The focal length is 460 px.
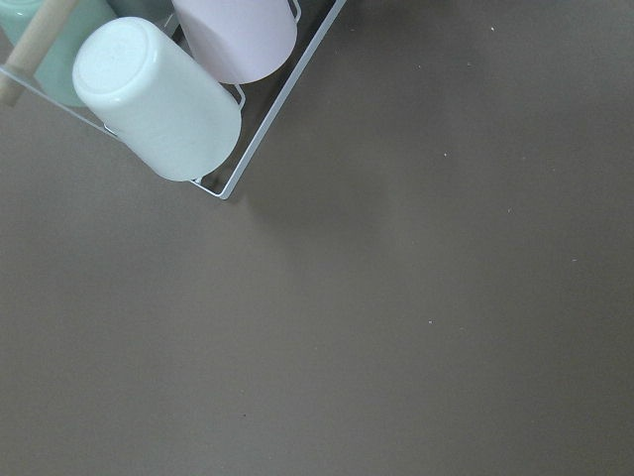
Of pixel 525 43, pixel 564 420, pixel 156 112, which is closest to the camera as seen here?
pixel 156 112

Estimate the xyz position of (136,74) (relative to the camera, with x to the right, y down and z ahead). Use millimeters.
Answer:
(-92, -84, 234)

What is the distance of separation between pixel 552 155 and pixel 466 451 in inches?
9.12

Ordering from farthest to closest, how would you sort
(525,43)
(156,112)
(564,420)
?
(525,43)
(564,420)
(156,112)

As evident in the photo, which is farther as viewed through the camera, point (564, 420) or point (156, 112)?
point (564, 420)

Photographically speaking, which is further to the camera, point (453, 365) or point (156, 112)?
point (453, 365)

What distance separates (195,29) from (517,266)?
0.898 feet

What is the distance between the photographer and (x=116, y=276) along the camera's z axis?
0.393 m

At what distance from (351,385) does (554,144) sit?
241 mm

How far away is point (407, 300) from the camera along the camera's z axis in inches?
14.02

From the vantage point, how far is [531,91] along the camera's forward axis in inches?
14.09

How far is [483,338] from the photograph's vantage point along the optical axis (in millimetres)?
345

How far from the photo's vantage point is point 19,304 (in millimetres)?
406

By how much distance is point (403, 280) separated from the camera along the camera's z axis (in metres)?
0.358

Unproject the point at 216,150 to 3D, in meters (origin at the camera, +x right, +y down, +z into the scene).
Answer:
(-0.063, -0.057, 0.290)

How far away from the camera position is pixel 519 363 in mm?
340

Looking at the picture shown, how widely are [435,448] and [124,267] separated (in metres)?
0.289

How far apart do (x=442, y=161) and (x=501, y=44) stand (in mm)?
105

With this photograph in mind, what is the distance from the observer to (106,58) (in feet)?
0.785

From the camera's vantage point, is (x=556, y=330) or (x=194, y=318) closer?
(x=556, y=330)

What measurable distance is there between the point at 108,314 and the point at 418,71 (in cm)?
32.8

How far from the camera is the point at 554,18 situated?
36.1 centimetres

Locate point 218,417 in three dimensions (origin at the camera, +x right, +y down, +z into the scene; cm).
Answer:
(-7.9, 14.2, 37.0)
